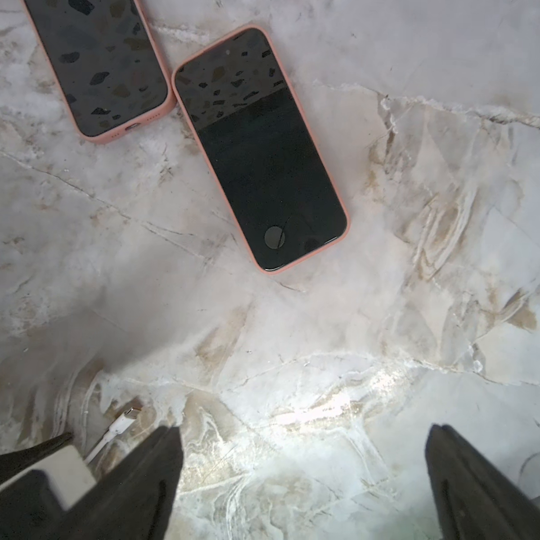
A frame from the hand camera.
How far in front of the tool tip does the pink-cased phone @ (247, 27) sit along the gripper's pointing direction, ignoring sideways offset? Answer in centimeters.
Close to 18.9 cm.
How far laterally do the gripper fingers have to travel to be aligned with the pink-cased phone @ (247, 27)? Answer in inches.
1.6 in to the left, roughly.
